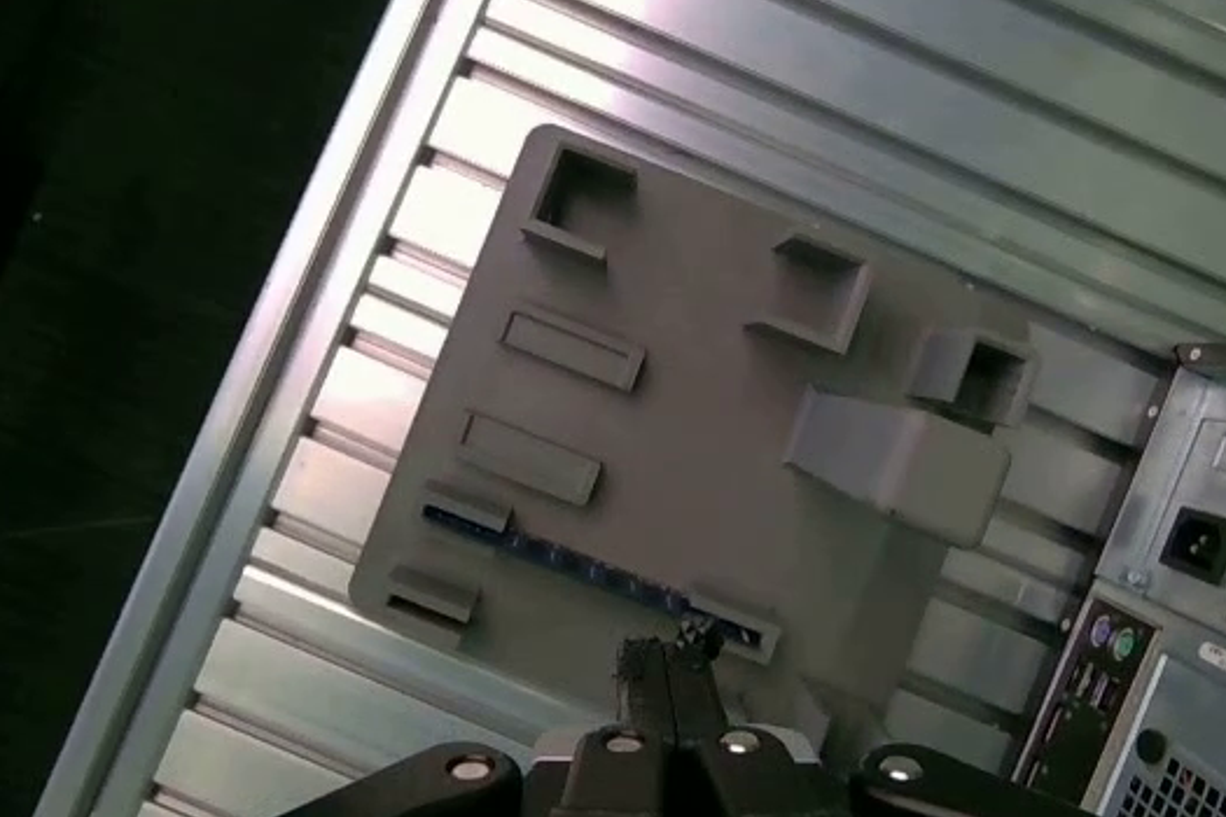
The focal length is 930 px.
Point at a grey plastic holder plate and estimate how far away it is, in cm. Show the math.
Position in the image: (594, 484)
Endpoints: (440, 358), (945, 555)
Size in pixels = √((945 - 440)² + (555 - 358)²) = 542 px
Real size ≈ 21.7 cm
Distance = focal length · real size / size in pixels = 930 · 21.7 / 542 = 37.2 cm
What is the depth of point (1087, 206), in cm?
38.1
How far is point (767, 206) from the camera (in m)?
0.38
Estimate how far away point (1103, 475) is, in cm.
37.7
